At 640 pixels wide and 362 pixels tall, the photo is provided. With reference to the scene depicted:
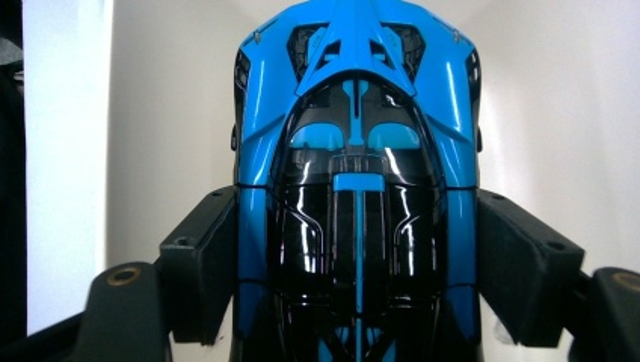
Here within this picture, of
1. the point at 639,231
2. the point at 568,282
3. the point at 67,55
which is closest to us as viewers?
the point at 568,282

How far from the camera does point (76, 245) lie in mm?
239

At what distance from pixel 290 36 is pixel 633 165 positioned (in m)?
0.249

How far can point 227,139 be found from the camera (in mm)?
237

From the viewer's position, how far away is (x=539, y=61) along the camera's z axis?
225mm

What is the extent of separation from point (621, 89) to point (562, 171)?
0.227ft

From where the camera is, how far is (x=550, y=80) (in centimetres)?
22.3

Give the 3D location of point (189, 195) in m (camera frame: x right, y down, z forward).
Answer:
(-0.092, 0.010, 0.231)

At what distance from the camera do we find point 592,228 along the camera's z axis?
0.210 meters

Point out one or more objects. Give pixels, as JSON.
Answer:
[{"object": "glossy blue-and-black toy car", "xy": [355, 151]}]

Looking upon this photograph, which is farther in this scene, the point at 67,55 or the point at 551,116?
the point at 67,55

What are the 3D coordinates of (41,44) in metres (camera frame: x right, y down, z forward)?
(-0.218, -0.107, 0.256)

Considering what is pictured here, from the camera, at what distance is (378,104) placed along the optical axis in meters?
0.079

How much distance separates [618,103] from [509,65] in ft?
0.241

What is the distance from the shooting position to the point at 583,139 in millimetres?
216

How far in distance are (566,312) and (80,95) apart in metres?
0.311

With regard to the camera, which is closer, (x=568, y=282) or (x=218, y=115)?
(x=568, y=282)

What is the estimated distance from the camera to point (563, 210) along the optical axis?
0.694ft
